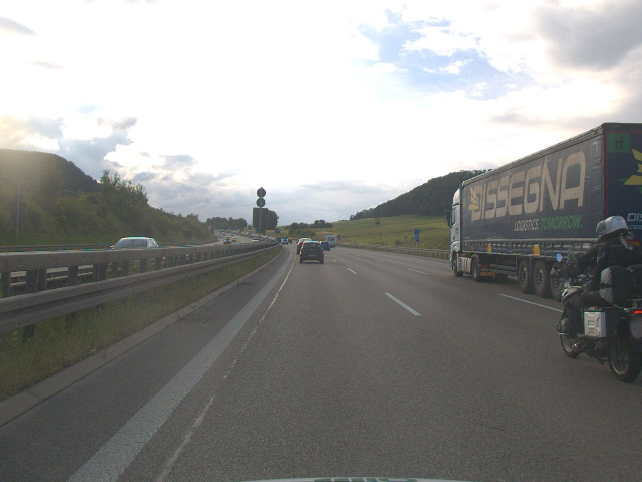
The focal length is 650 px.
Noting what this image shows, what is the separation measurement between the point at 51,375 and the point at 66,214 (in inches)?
2870

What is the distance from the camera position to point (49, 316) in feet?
24.4

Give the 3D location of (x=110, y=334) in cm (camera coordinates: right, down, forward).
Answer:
(-287, 121, 889)

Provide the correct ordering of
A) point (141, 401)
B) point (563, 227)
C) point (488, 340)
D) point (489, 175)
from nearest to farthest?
point (141, 401) → point (488, 340) → point (563, 227) → point (489, 175)

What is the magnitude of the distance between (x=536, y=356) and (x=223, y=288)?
482 inches

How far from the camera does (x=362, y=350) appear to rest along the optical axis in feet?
30.7

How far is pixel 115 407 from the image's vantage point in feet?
19.7

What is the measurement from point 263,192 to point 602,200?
41.4m

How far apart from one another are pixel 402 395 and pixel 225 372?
2243 mm

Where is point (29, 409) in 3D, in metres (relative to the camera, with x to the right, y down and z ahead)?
(-2.59, 1.43, 5.82)

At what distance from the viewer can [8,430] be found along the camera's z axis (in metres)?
5.25

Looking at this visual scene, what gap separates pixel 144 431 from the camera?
527cm

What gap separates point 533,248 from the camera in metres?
18.8

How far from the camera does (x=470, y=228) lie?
26.6m

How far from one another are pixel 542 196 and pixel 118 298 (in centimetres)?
1258

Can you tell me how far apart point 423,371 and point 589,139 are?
9729mm

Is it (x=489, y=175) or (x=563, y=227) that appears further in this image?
(x=489, y=175)

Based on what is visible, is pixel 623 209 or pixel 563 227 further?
pixel 563 227

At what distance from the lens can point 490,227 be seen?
2363 centimetres

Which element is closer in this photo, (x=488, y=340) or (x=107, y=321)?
(x=107, y=321)

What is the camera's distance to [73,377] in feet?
22.8

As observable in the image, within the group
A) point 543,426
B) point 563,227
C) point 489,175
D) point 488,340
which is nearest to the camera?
point 543,426

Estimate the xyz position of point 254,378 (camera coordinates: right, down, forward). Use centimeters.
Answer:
(-74, 148, 732)
